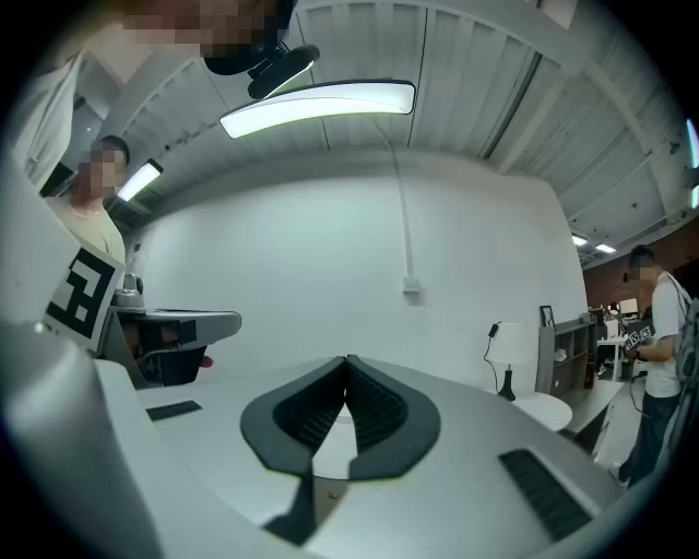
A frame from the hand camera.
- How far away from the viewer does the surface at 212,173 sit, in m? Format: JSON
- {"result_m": 1.436}
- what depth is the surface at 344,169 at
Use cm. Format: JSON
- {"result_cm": 118.3}
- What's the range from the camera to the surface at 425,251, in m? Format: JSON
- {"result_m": 0.954}
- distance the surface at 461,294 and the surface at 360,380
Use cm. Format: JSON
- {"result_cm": 101.8}
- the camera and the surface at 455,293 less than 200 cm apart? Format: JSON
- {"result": true}
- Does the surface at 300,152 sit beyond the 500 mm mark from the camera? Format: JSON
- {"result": true}
